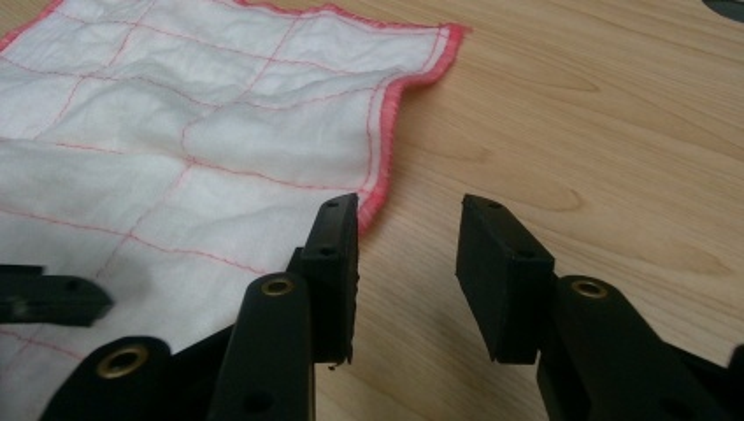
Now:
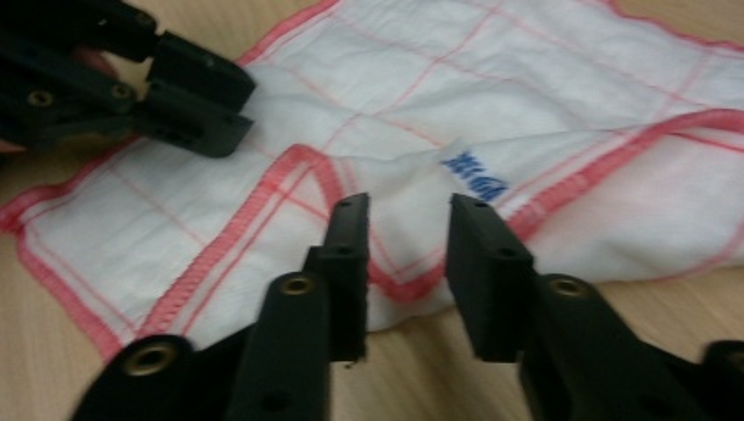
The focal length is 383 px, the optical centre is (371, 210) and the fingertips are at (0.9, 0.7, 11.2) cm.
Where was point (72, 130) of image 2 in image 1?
out of view
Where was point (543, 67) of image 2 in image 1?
[174, 61]
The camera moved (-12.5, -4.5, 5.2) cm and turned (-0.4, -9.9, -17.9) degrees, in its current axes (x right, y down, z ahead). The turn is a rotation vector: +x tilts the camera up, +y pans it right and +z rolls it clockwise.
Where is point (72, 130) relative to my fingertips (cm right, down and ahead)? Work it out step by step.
Same point in image 1: out of view, so can't triangulate
Estimated depth ≈ 12.5 cm
Right of the camera = (x − centre x) × depth ÷ focal length = (72 − 371) × 12.5 ÷ 383 = -9.8 cm
Down from the camera = (y − centre y) × depth ÷ focal length = (130 − 210) × 12.5 ÷ 383 = -2.6 cm
From the fingertips = (right, down, depth) − fingertips = (-9.8, -2.6, 12.5) − (0.9, 0.7, 11.2) = (-10.7, -3.3, 1.3) cm
Between the fingers? no
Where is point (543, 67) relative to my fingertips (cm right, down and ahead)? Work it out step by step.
Same point in image 1: (174, 61)
Lens distortion: small
With the camera's turn undone = (174, 61) rotated by (0.4, 9.9, 17.9) degrees = (301, 26)
Shift in x = 301 − 543 = -242 px
Pixels from centre = 301 − 371 = -70 px
Depth = (focal length × move right − pixels from centre × move ahead) ÷ shift = (383 × (-12.5) − (-70) × 5.2) ÷ (-242) = (-4787.5 − (-364)) ÷ (-242) = -4423.5 ÷ (-242) = 18.3 cm
Right of the camera = (x − centre x) × depth ÷ focal length = (543 − 371) × 18.3 ÷ 383 = 8.2 cm
Down from the camera = (y − centre y) × depth ÷ focal length = (67 − 210) × 18.3 ÷ 383 = -6.8 cm
From the fingertips = (right, down, depth) − fingertips = (8.2, -6.8, 18.3) − (0.9, 0.7, 11.2) = (7.3, -7.5, 7.1) cm
Between the fingers? no
